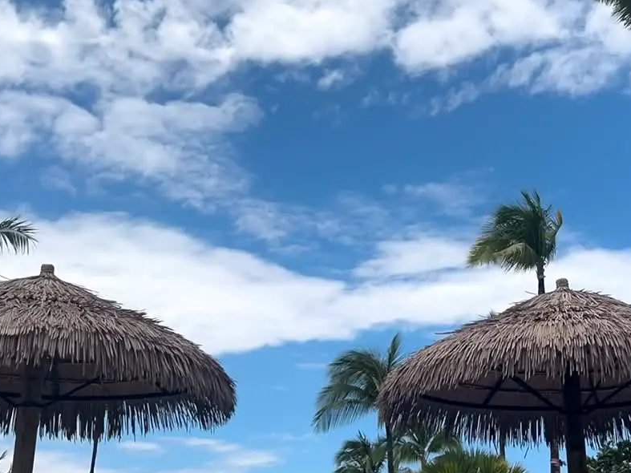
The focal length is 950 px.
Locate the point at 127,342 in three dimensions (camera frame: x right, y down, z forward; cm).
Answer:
(-170, 96, 860)

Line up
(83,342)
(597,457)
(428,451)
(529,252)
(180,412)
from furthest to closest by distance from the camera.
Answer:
1. (428,451)
2. (529,252)
3. (597,457)
4. (180,412)
5. (83,342)

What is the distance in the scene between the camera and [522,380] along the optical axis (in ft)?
34.1

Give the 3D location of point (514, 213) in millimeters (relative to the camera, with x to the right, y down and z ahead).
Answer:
(4643, -534, 22335)

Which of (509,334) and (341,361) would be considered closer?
(509,334)

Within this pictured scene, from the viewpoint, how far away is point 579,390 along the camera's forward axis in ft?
32.8

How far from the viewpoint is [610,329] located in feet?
29.1

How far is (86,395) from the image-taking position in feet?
35.2

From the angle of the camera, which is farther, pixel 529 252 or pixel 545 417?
pixel 529 252

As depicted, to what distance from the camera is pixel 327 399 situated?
97.5ft

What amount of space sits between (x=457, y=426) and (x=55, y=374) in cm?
482

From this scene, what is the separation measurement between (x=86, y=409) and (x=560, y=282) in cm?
555

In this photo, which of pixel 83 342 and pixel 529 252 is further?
pixel 529 252

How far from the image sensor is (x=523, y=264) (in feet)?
73.1

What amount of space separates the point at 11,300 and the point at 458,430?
569cm

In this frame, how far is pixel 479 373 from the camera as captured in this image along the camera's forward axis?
910 centimetres

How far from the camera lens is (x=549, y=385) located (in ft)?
36.3

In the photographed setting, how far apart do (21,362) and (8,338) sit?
41 cm

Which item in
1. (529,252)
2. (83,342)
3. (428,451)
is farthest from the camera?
(428,451)

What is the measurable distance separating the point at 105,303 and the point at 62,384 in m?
2.09

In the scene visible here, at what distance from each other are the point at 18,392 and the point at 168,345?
254 cm

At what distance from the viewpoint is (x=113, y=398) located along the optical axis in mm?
10674

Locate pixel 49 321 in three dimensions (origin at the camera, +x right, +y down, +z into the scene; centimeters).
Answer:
(-235, 75, 837)
